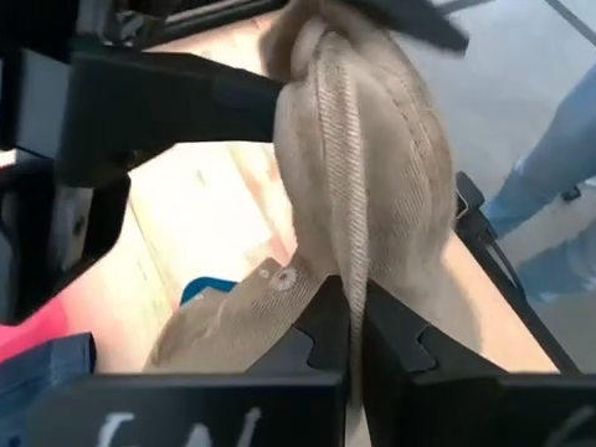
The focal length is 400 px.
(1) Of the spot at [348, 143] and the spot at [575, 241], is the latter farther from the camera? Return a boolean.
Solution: True
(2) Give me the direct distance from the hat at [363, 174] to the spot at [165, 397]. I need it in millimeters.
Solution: 61 millimeters.
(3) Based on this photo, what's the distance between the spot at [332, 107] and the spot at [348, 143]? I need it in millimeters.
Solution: 9 millimeters.
